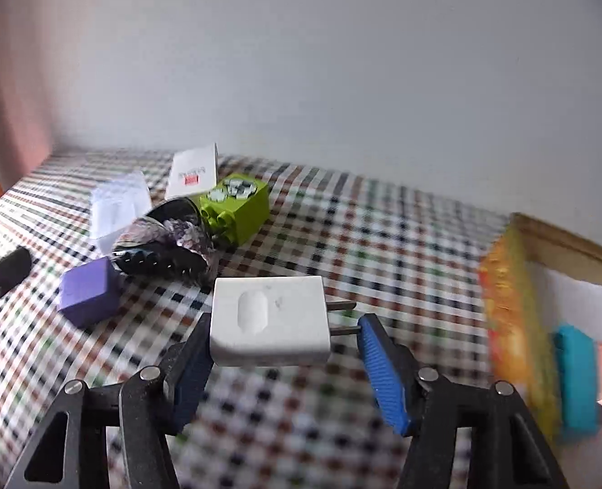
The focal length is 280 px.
Q: How much greater is the camera distance to the tin at (511,297) than to the white charger at (269,319)?
A: approx. 0.9 inches
Q: Which has more distance from the camera: the counter at (397,251) or the point at (225,83)?
A: the point at (225,83)
Q: Distance to the point at (406,339) exceeds distance to the point at (241,429) by how much?
A: approx. 1.5 inches
